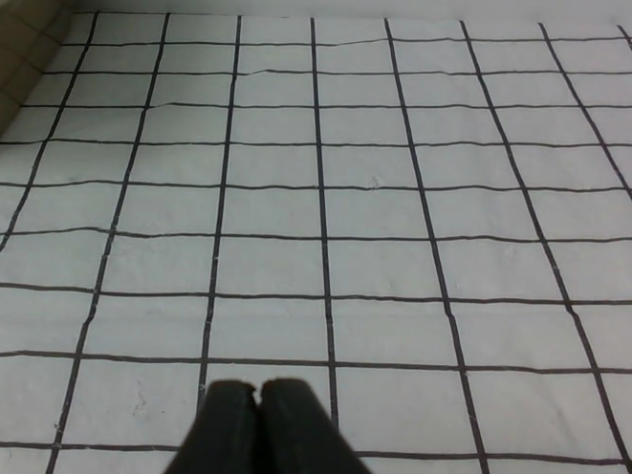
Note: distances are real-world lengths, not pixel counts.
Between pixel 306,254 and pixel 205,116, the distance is 132 millimetres.
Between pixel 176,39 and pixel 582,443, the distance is 359 millimetres.
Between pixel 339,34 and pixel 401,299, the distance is 251 millimetres.
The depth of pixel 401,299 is 366 millimetres.
